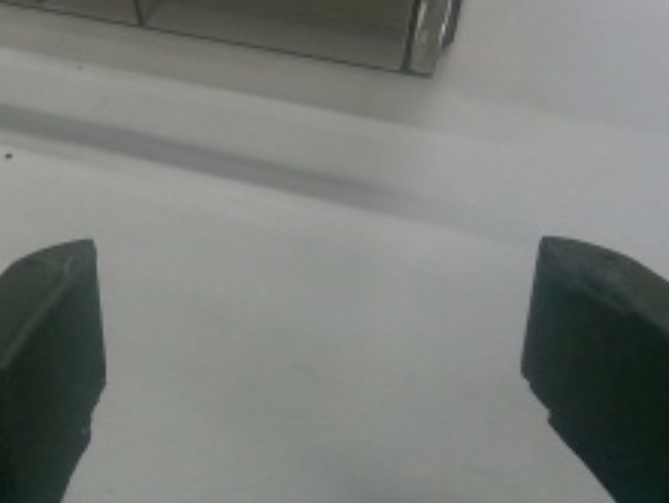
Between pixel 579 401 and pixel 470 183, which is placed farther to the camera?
pixel 470 183

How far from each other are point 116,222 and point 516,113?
129 millimetres

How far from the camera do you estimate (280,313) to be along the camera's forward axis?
162 mm

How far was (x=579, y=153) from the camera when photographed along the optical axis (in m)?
0.21

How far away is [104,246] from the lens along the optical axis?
0.564 feet

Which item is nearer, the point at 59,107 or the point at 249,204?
the point at 249,204

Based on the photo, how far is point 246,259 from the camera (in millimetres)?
173

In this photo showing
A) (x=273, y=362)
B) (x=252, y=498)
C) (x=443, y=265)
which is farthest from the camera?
(x=443, y=265)

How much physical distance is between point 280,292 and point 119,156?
7.0 cm

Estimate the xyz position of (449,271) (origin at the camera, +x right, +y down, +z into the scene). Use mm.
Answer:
(29, 5, 175)

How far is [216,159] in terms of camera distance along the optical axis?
0.20 metres

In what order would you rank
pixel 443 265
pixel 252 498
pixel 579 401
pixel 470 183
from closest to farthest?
pixel 579 401
pixel 252 498
pixel 443 265
pixel 470 183

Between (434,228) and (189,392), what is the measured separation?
8.0 centimetres

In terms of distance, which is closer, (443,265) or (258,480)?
(258,480)

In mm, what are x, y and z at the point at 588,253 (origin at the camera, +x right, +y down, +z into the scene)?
(36, 0, 98)

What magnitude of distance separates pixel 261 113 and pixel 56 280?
5.42 inches

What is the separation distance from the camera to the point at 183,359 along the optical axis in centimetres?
15.2

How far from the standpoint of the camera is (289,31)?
0.17 m

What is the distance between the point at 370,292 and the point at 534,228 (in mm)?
51

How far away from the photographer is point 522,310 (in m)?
0.17

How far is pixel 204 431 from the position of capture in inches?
5.55

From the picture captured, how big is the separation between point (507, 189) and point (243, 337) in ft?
0.29

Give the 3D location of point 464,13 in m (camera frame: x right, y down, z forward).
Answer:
(0.047, -0.087, 0.254)
